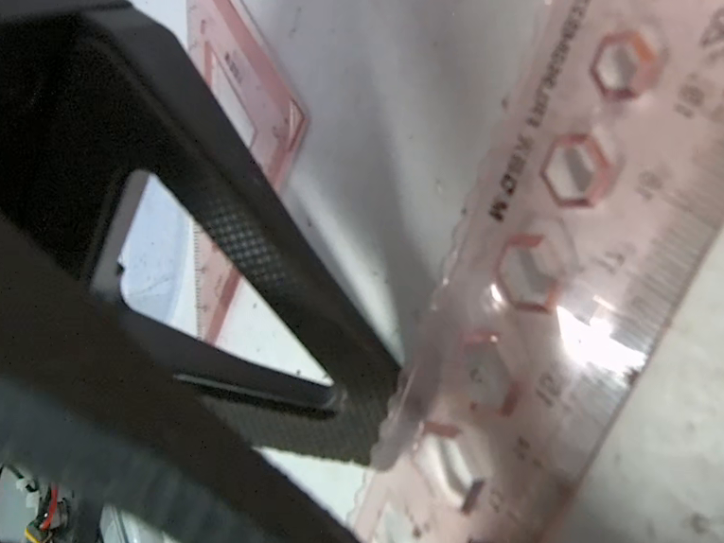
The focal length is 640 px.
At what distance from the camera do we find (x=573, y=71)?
8.3 cm

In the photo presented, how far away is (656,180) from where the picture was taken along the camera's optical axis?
0.243 ft

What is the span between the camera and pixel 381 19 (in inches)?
4.63

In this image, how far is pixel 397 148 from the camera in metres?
0.12

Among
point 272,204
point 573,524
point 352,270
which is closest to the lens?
point 573,524

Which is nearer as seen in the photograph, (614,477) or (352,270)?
(614,477)

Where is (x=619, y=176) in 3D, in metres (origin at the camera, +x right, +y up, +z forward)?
(0.034, 0.012, 0.078)

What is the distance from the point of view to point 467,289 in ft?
0.34

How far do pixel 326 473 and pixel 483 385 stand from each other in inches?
2.15

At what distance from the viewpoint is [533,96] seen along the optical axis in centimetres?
8.9

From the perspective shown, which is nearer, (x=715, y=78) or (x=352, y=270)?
(x=715, y=78)

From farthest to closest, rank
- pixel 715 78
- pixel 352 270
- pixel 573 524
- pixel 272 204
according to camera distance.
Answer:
pixel 352 270 > pixel 272 204 > pixel 573 524 > pixel 715 78

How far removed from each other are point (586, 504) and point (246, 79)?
121 millimetres

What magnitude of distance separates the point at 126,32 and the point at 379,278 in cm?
5.8

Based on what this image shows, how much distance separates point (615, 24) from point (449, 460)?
0.07m

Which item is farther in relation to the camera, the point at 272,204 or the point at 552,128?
the point at 272,204

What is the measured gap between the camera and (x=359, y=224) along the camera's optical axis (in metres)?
0.13

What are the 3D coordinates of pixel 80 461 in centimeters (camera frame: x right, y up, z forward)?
(-2.7, -1.7, 6.9)

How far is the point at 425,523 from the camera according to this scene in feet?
0.38

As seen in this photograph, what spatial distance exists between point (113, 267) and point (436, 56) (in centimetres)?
6.8

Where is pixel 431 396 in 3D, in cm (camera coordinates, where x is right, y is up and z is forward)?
(1.3, -2.0, 11.3)

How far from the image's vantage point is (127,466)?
0.07m
